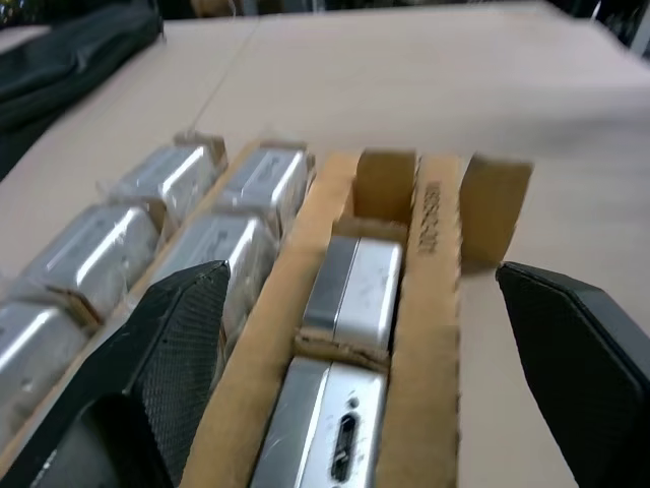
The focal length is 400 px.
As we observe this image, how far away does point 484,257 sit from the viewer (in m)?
0.179

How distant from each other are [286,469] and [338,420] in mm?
14

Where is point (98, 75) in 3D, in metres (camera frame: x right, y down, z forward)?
(-0.213, -0.161, 0.368)

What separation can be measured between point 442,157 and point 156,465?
6.15 inches

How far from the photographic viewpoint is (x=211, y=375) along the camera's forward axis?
9.2 cm

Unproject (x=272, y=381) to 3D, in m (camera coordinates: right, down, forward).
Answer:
(-0.013, 0.033, 0.099)

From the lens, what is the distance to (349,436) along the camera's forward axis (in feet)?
0.273

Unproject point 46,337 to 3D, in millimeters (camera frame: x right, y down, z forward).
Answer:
(-81, 26, 114)

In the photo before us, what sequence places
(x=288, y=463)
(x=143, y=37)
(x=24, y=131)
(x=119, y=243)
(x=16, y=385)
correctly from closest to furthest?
1. (x=288, y=463)
2. (x=16, y=385)
3. (x=119, y=243)
4. (x=24, y=131)
5. (x=143, y=37)

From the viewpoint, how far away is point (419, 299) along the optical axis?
0.119 metres

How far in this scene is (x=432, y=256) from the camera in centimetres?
13.3

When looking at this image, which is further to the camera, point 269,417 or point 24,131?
point 24,131

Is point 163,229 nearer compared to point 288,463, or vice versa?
point 288,463

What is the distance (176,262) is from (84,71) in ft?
1.070

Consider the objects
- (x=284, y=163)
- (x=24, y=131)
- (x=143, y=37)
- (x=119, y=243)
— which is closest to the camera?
(x=119, y=243)

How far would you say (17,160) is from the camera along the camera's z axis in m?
0.281

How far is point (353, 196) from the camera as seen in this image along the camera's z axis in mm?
176

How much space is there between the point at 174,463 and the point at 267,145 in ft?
0.453

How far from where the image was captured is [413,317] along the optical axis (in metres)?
0.114

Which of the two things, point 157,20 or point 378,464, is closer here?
point 378,464

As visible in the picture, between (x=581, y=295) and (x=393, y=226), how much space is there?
0.230 feet

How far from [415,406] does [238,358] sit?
0.152ft

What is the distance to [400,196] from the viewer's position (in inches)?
6.75
